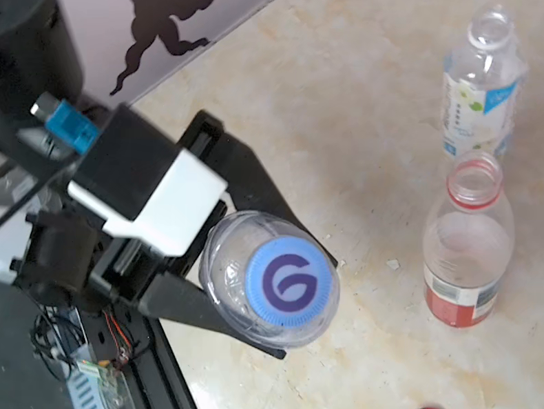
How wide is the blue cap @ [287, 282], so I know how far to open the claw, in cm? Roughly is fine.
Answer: 3 cm.
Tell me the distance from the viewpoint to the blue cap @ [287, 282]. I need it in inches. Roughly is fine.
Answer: 6 in.
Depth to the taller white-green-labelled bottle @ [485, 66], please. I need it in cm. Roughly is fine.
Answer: 36 cm.
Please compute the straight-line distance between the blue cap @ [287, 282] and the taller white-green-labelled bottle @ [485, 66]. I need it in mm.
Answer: 287 mm.
